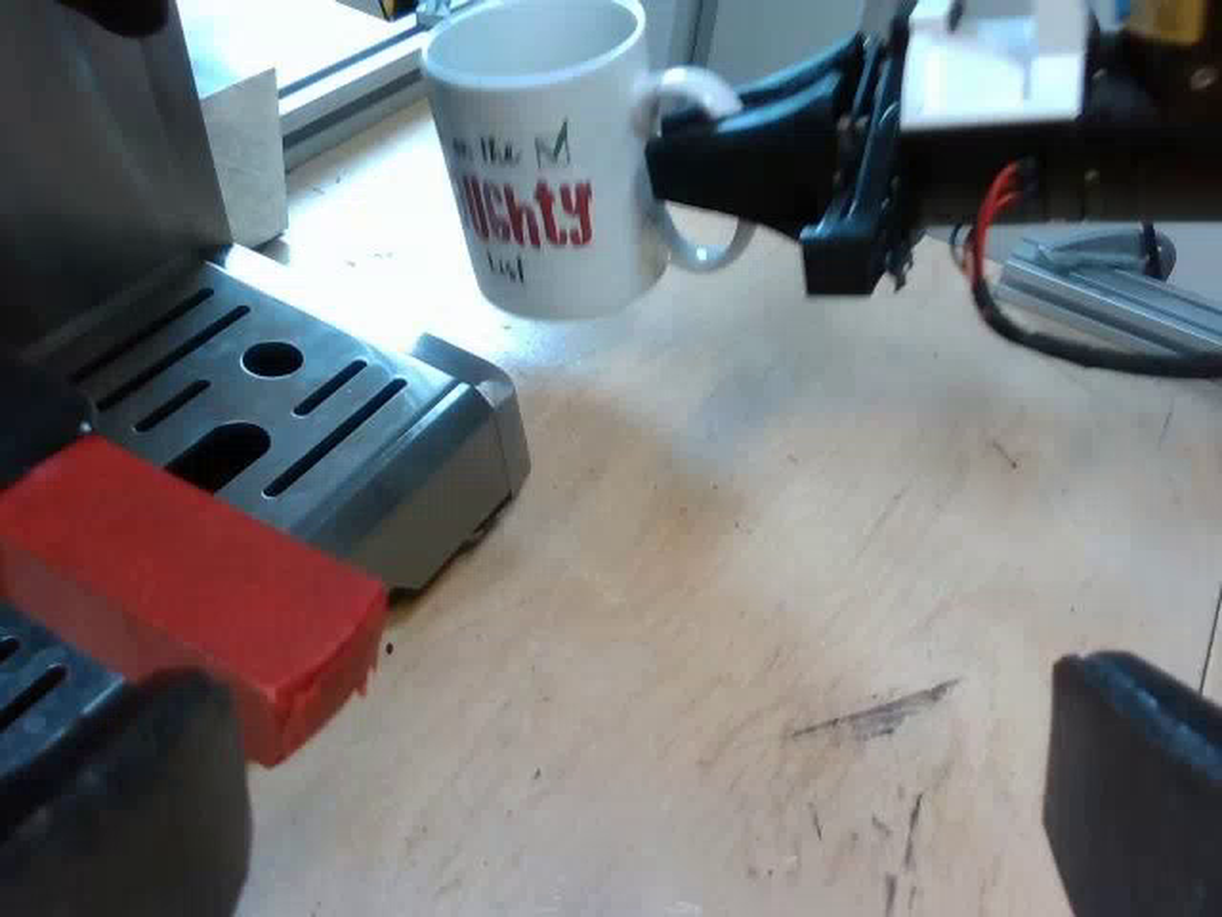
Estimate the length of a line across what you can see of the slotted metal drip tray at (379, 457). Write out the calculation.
Actual span ~ 14.1 cm
Edges: (112, 315), (502, 504)
Apparent span = sqrt((502 - 112)**2 + (504 - 315)**2) = 433 px
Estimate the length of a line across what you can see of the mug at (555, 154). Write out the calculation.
Actual span ~ 10.4 cm
Edges: (453, 181), (741, 107)
Apparent span = sqrt((741 - 453)**2 + (181 - 107)**2) = 297 px
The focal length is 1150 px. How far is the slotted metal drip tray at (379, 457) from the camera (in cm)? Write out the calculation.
Depth = focal length * actual span / apparent span = 1150 * 14.1 / 433 = 37.4 cm
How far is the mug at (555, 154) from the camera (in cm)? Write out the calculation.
Depth = focal length * actual span / apparent span = 1150 * 10.4 / 297 = 40.3 cm
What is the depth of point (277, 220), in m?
0.521
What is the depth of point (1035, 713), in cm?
38.9
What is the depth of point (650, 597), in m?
0.403
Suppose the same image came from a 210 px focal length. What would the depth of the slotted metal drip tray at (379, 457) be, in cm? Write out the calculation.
Depth = focal length * actual span / apparent span = 210 * 14.1 / 433 = 6.8 cm
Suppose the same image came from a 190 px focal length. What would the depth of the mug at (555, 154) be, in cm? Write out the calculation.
Depth = focal length * actual span / apparent span = 190 * 10.4 / 297 = 6.7 cm
